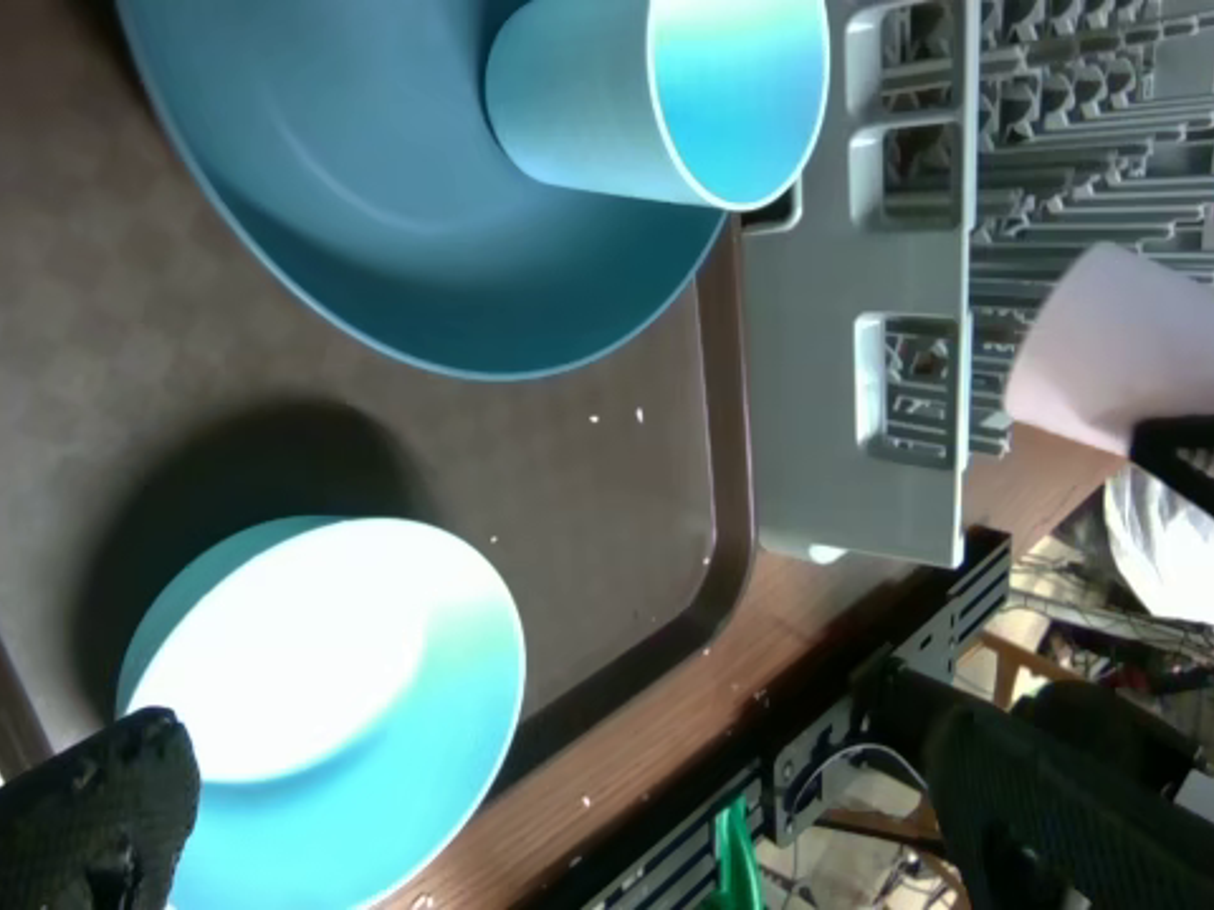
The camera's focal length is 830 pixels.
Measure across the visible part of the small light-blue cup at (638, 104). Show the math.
True size ≈ 10.0 cm
Edges: (486, 104), (823, 104)
Apparent size = 823 - 486 = 337 px
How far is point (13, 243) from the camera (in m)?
0.192
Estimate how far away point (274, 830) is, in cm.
25.2
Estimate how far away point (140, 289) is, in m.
0.212
